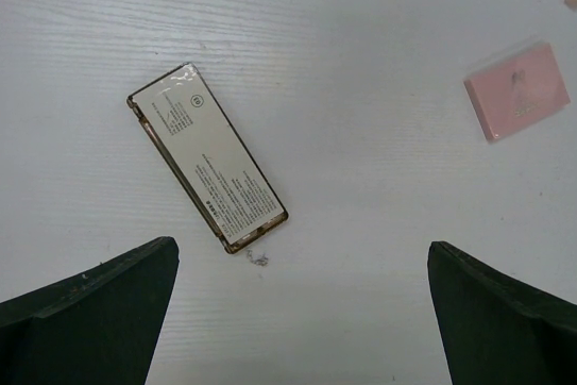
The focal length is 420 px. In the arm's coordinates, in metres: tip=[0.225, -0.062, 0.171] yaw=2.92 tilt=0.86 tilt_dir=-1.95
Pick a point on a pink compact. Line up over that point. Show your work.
Pink compact: pixel (519, 91)
Going straight down, the gripper lands at: (269, 216)
Offset right in the image ≈ 0.192 m
Offset up in the image ≈ 0.095 m
Image right, in the arm's axes = (cos(yaw), sin(yaw)) = (cos(2.92), sin(2.92)) = (-0.976, 0.220)
Image up, in the arm's axes = (-sin(yaw), cos(yaw)) = (-0.220, -0.976)
Move = offset right * image right + offset up * image up = 0.192 * (-0.976, 0.220) + 0.095 * (-0.220, -0.976) = (-0.208, -0.050) m
Target = tip + move = (0.225, -0.062) + (-0.208, -0.050) = (0.017, -0.112) m
Length of the move = sqrt((-0.208)^2 + (-0.050)^2) = 0.214 m
Lined up before the move (within 0.02 m)? 0.214 >= 0.02, so no
